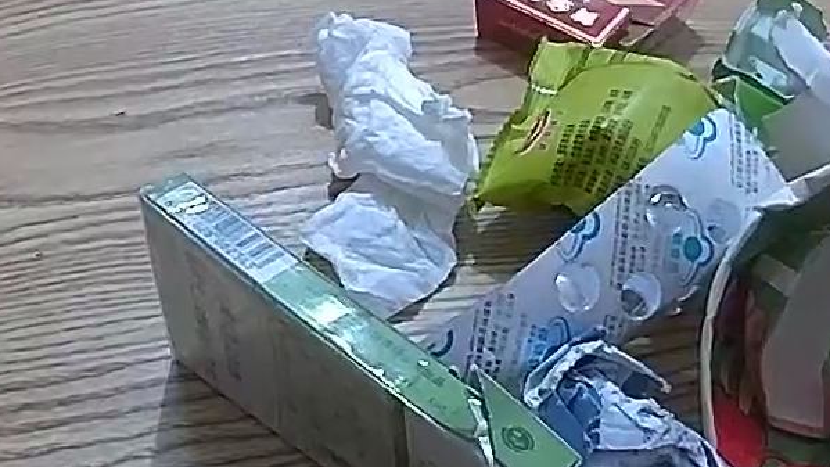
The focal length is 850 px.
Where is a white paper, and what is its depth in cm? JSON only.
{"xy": [406, 142], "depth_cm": 22.9}
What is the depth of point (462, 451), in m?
0.140
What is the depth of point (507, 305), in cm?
18.8
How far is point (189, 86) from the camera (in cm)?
29.3
